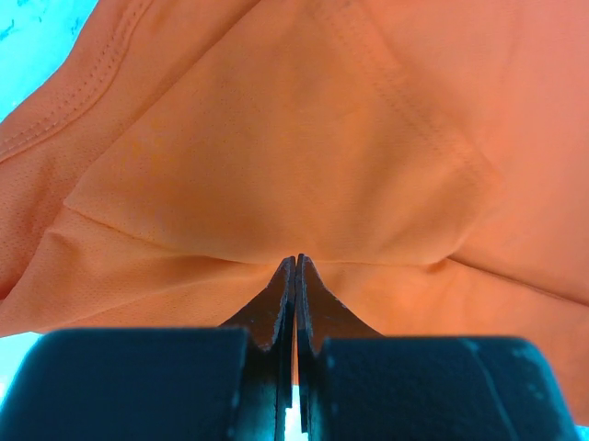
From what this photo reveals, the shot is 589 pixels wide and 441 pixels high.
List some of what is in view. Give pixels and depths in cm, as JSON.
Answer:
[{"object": "orange cloth", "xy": [304, 138], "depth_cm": 16.9}]

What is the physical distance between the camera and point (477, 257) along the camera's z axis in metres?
0.23

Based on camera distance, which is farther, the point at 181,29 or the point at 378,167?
the point at 378,167

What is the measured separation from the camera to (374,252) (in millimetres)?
186

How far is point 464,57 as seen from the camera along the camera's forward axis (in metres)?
0.19

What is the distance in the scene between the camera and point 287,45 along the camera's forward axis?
0.15 meters

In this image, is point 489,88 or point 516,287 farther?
point 516,287

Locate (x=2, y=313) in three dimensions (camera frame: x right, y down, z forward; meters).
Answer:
(-0.107, 0.033, 0.128)

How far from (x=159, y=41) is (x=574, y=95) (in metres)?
0.24

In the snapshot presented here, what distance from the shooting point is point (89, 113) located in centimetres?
13.6

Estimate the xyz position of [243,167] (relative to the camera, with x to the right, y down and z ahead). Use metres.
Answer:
(-0.025, -0.024, 0.159)

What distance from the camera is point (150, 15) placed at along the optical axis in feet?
0.44

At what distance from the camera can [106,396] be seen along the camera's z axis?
3.0 centimetres

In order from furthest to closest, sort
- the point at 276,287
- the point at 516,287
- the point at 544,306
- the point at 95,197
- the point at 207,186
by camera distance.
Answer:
the point at 544,306, the point at 516,287, the point at 207,186, the point at 95,197, the point at 276,287

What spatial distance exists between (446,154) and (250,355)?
18.3 centimetres

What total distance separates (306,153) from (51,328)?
12.7 cm

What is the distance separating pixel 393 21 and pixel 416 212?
0.09 meters

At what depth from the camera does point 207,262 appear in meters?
0.16
